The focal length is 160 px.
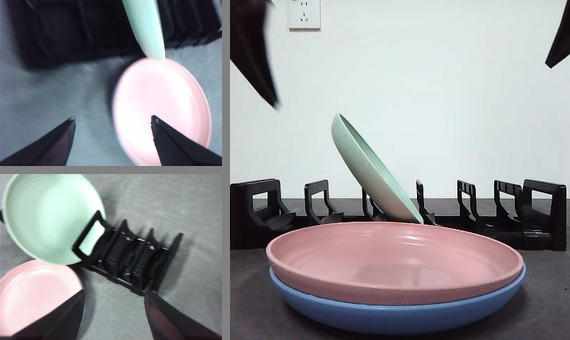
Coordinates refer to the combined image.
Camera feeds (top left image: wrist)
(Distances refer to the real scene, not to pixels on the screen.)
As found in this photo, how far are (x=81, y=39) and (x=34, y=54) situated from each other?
8.3cm

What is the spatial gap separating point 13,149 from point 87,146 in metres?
0.105

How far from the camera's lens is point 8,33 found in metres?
0.246

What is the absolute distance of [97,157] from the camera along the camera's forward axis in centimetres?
25.5

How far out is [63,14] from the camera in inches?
10.65

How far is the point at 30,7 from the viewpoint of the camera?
0.245m

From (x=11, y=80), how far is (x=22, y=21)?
9.1 cm

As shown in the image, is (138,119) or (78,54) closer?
(78,54)

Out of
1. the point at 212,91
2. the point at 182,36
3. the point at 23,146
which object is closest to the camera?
the point at 23,146

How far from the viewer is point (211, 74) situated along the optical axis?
1.237ft

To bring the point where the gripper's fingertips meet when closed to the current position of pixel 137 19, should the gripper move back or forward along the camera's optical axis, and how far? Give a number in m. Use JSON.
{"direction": "forward", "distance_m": 0.050}

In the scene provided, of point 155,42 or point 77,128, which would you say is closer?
point 155,42

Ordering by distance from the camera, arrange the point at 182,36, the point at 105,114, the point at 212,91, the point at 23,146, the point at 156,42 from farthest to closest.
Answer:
1. the point at 212,91
2. the point at 182,36
3. the point at 105,114
4. the point at 23,146
5. the point at 156,42

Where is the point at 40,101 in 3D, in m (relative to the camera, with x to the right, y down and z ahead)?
(-0.113, 0.029, 0.244)

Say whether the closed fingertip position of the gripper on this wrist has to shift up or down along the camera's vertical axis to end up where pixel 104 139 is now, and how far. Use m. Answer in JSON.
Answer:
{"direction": "down", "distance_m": 0.065}

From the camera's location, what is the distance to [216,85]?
0.375 metres

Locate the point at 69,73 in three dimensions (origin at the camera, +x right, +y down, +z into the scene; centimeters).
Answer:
(-7.5, -1.6, 26.6)

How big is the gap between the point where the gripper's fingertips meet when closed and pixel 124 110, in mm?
160

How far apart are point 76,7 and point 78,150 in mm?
238

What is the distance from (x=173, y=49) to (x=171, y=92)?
0.101 meters

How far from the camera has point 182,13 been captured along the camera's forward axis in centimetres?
34.0

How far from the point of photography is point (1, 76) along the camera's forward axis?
0.233 metres

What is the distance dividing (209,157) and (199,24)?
0.279 meters

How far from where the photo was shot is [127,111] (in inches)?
11.15

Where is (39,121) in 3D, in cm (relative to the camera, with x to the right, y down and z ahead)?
(-11.2, 5.8, 23.8)

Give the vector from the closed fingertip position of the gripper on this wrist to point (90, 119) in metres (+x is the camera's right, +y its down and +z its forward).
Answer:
(-0.040, 0.031, 0.141)
